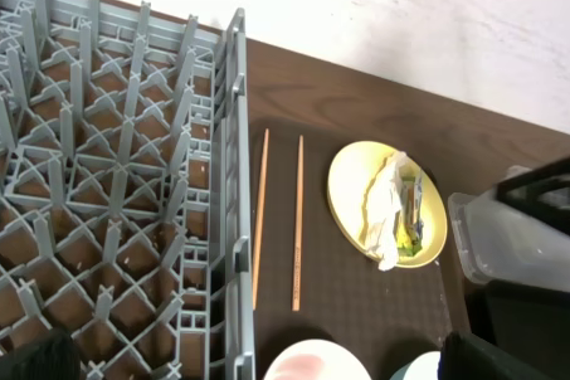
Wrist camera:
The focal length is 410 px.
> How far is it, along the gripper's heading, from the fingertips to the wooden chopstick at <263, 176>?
397 mm along the approach axis.
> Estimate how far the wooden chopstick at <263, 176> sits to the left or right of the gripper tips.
Around 12 mm right.
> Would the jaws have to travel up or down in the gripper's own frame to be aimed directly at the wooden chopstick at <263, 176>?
Shift down.
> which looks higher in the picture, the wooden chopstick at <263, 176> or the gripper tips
The wooden chopstick at <263, 176> is higher in the picture.
